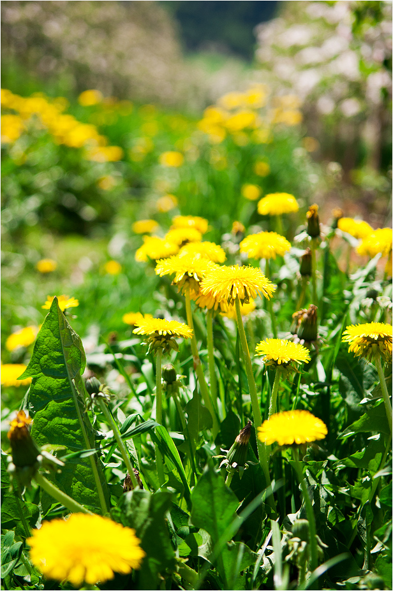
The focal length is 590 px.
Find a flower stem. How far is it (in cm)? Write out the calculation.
Position in the image: (254, 399)
Edges: (237, 298), (275, 512)
Size in pixels = √((275 - 237)² + (512 - 298)²) = 217 px
True size ≈ 12.1 cm
Depth = focal length × true size / size in pixels = 590 × 12.1 / 217 = 32.9 cm
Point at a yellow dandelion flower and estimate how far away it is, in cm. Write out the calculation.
Position in the image: (84, 549)
Edges: (30, 547), (143, 550)
Size in pixels = √((143 - 30)² + (550 - 547)²) = 113 px
True size ≈ 4.6 cm
Depth = focal length × true size / size in pixels = 590 × 4.6 / 113 = 24.0 cm
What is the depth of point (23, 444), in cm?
27.5
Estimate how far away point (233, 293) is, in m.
0.319
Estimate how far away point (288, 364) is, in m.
0.325
